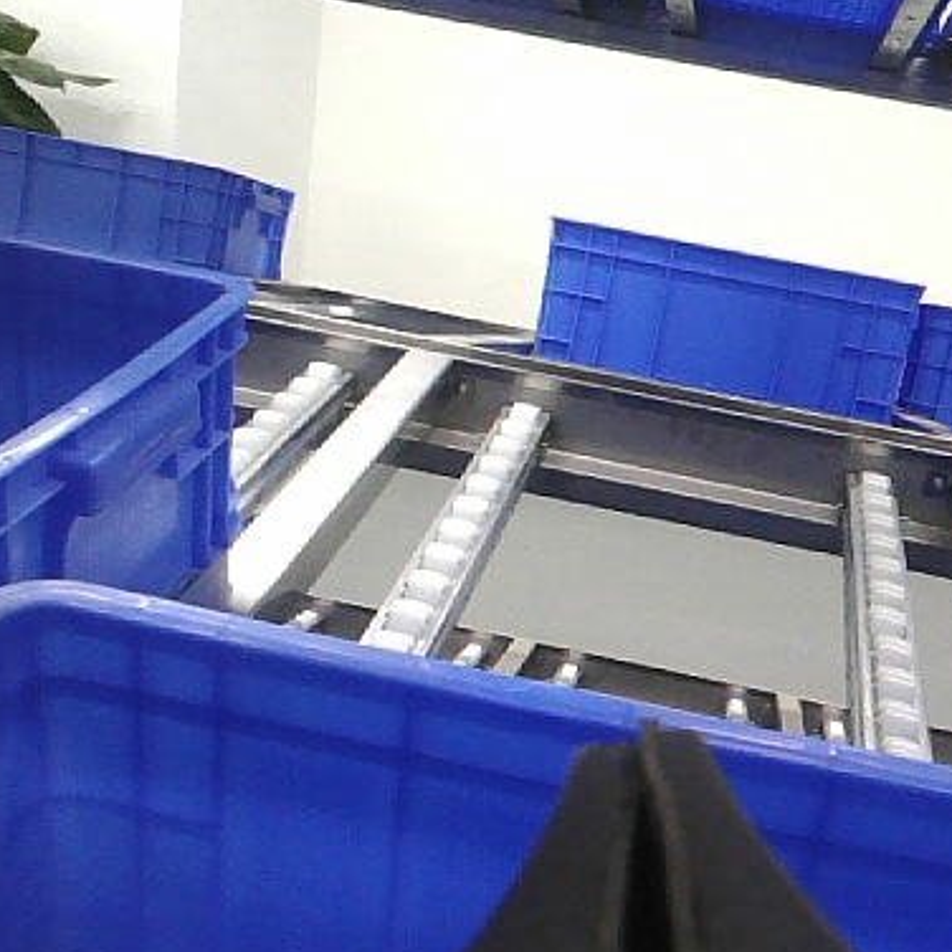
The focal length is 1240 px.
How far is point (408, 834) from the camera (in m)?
0.430
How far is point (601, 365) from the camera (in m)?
1.434
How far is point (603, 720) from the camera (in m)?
0.402
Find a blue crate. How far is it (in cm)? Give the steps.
Location: (639, 305)
Endpoints: (546, 288), (904, 354)
Apparent span = sqrt((904 - 546)^2 + (354 - 288)^2) = 364 px
Physical span: about 41.3 cm
Distance from the camera = focal length * physical span / apparent span = 1240 * 41.3 / 364 = 140.7 cm
